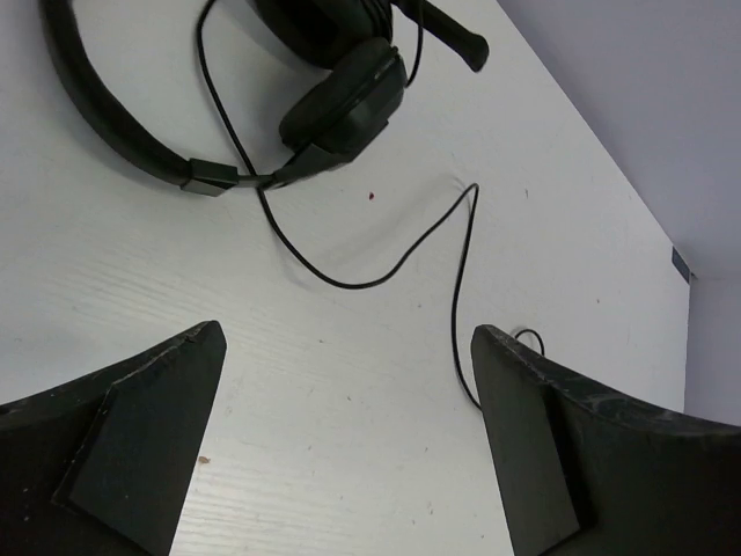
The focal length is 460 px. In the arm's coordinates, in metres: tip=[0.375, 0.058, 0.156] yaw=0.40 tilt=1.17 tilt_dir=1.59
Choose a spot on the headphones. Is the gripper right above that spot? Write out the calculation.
Headphones: at (343, 37)
Where the gripper would land: (189, 338)
Gap right in the picture ≈ 0.065 m
Gap up in the picture ≈ 0.184 m
Picture right, in the arm's axes = (cos(yaw), sin(yaw)) = (cos(0.40), sin(0.40)) = (0.921, 0.389)
Picture up, in the arm's axes = (-sin(yaw), cos(yaw)) = (-0.389, 0.921)
Move = gap right * picture right + gap up * picture up = 0.065 * (0.921, 0.389) + 0.184 * (-0.389, 0.921) = (-0.012, 0.195) m
Goal = tip + move = (0.375, 0.058) + (-0.012, 0.195) = (0.363, 0.253) m
Distance to move = sqrt((-0.012)^2 + 0.195^2) = 0.195 m
Lined up (within 0.02 m)? 0.195 >= 0.02, so no
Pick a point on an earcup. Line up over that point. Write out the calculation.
Earcup: at (322, 104)
Where the gripper would land: (189, 338)
Gap right in the picture ≈ 0.043 m
Gap up in the picture ≈ 0.128 m
Picture right, in the arm's axes = (cos(yaw), sin(yaw)) = (cos(0.40), sin(0.40)) = (0.921, 0.389)
Picture up, in the arm's axes = (-sin(yaw), cos(yaw)) = (-0.389, 0.921)
Move = gap right * picture right + gap up * picture up = 0.043 * (0.921, 0.389) + 0.128 * (-0.389, 0.921) = (-0.010, 0.135) m
Goal = tip + move = (0.375, 0.058) + (-0.010, 0.135) = (0.365, 0.193) m
Distance to move = sqrt((-0.010)^2 + 0.135^2) = 0.135 m
Already lined up (within 0.02 m)? 0.135 >= 0.02, so no
